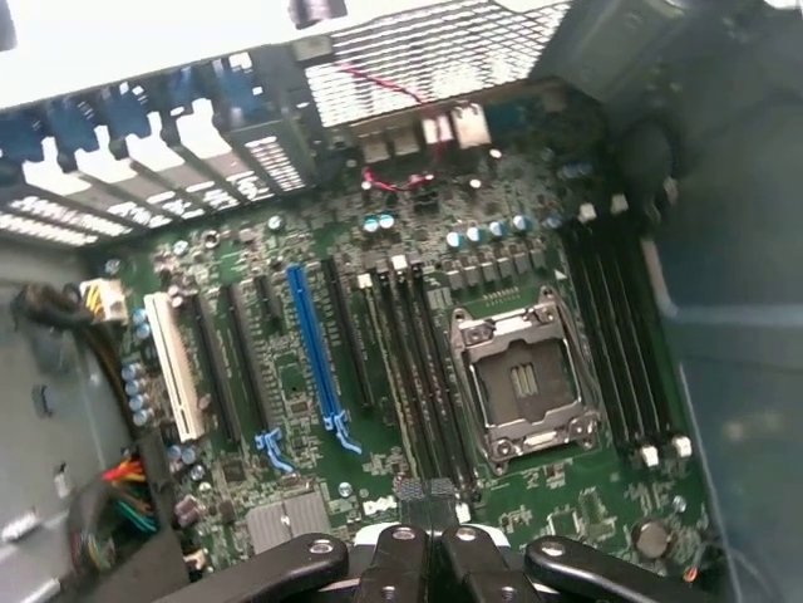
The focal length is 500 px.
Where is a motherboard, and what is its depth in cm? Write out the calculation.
Location: (314, 503)
Edge pixels: (167, 450), (657, 321)
Size in the image = sqrt((657 - 167)**2 + (450 - 321)**2) = 507 px
True size ~ 30.8 cm
Depth = focal length * true size / size in the image = 500 * 30.8 / 507 = 30.4 cm
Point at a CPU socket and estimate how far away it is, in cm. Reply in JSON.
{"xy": [521, 377], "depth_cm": 30.2}
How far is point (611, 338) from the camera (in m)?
0.302
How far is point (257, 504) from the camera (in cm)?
29.8
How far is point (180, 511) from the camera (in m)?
0.285
